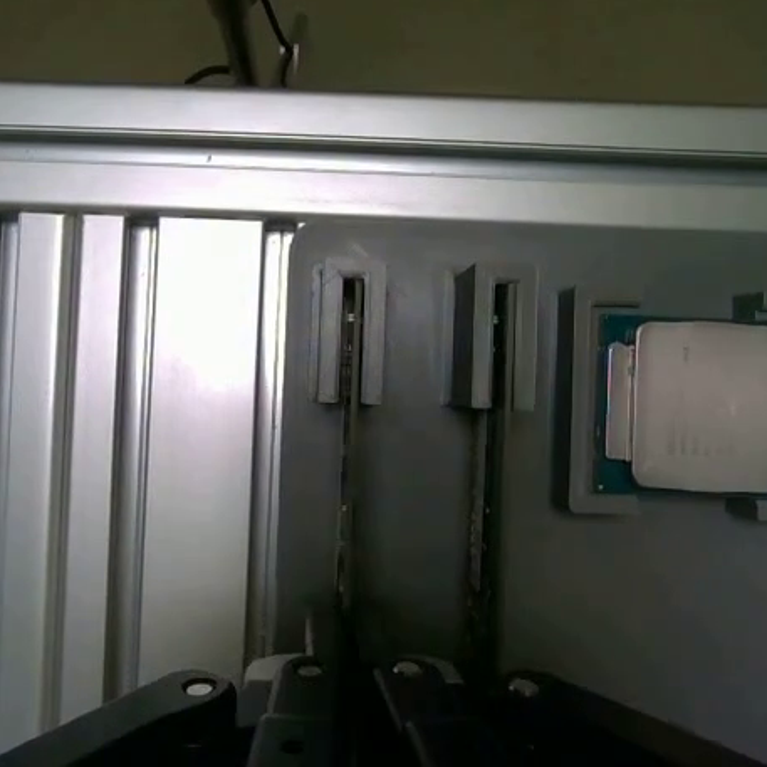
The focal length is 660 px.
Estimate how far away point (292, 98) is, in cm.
18.6
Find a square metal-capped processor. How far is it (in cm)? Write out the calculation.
Position in the image: (712, 380)
Opposite edges: (707, 492), (713, 323)
Apparent size = √((713 − 707)² + (492 − 323)²) = 169 px
Physical size ≈ 4.2 cm
Distance from the camera = focal length × physical size ÷ apparent size = 660 × 4.2 ÷ 169 = 16.4 cm
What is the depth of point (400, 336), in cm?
17.6
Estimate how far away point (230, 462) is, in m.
0.185
